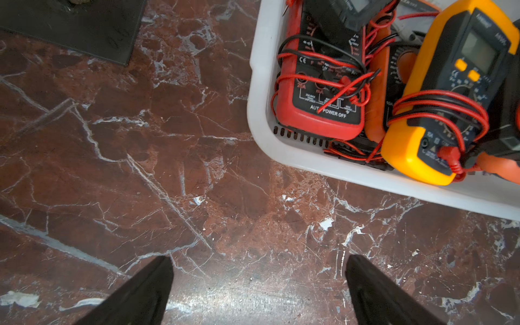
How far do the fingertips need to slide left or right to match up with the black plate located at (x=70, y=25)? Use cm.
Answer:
20.6cm left, approximately.
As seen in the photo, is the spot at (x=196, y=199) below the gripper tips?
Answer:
No.
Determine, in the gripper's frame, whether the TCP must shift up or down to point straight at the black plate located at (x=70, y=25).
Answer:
Shift up.
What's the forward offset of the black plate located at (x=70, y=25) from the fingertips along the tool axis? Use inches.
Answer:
The black plate located at (x=70, y=25) is 7.0in ahead.
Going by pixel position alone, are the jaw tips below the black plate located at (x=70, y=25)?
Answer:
Yes.
